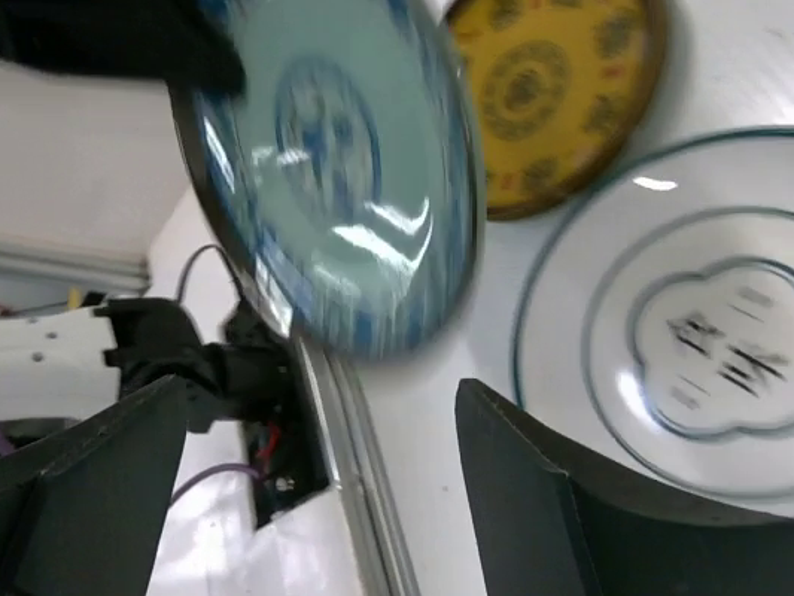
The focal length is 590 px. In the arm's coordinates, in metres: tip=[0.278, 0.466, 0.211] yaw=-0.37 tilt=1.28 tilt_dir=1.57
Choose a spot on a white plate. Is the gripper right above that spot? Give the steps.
White plate: at (662, 325)
Spot straight below the gripper: (632, 418)
Gap right in the image ≈ 0.018 m
Gap up in the image ≈ 0.039 m
Image right, in the arm's axes = (cos(yaw), sin(yaw)) = (cos(-0.37), sin(-0.37)) = (0.932, -0.362)
Image up, in the arm's axes = (-sin(yaw), cos(yaw)) = (0.362, 0.932)
Move = gap right × image right + gap up × image up = 0.018 × (0.932, -0.362) + 0.039 × (0.362, 0.932) = (0.031, 0.030) m
Goal = tip + move = (0.278, 0.466) + (0.031, 0.030) = (0.309, 0.496) m
Length of the move = √(0.031² + 0.030²) = 0.043 m
Lined up (within 0.02 m)? 0.043 ≥ 0.02, so no
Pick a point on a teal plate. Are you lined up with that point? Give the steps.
Teal plate: at (344, 161)
Spot straight below the gripper: (632, 418)
Gap right in the image ≈ -0.018 m
Gap up in the image ≈ 0.079 m
Image right, in the arm's axes = (cos(yaw), sin(yaw)) = (cos(-0.37), sin(-0.37)) = (0.932, -0.362)
Image up, in the arm's axes = (-sin(yaw), cos(yaw)) = (0.362, 0.932)
Move = gap right × image right + gap up × image up = -0.018 × (0.932, -0.362) + 0.079 × (0.362, 0.932) = (0.012, 0.080) m
Goal = tip + move = (0.278, 0.466) + (0.012, 0.080) = (0.290, 0.546) m
Length of the move = √(0.012² + 0.080²) = 0.081 m
Lined up (within 0.02 m)? 0.081 ≥ 0.02, so no
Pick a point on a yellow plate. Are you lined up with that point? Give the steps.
Yellow plate: at (562, 39)
Spot straight below the gripper: (632, 418)
Gap right in the image ≈ -0.011 m
Gap up in the image ≈ 0.198 m
Image right, in the arm's axes = (cos(yaw), sin(yaw)) = (cos(-0.37), sin(-0.37)) = (0.932, -0.362)
Image up, in the arm's axes = (-sin(yaw), cos(yaw)) = (0.362, 0.932)
Move = gap right × image right + gap up × image up = -0.011 × (0.932, -0.362) + 0.198 × (0.362, 0.932) = (0.061, 0.189) m
Goal = tip + move = (0.278, 0.466) + (0.061, 0.189) = (0.339, 0.655) m
Length of the move = √(0.061² + 0.189²) = 0.199 m
Lined up (within 0.02 m)? 0.199 ≥ 0.02, so no
